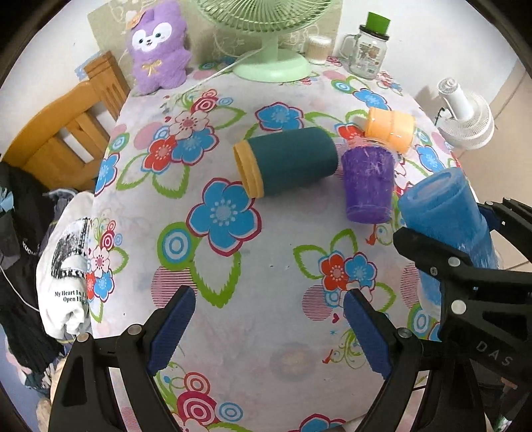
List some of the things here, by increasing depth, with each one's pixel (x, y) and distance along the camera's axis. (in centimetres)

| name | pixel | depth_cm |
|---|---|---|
| purple plastic cup | [368, 168] | 18.5 |
| dark green cylinder | [285, 160] | 19.7 |
| orange plastic cup | [396, 129] | 22.4 |

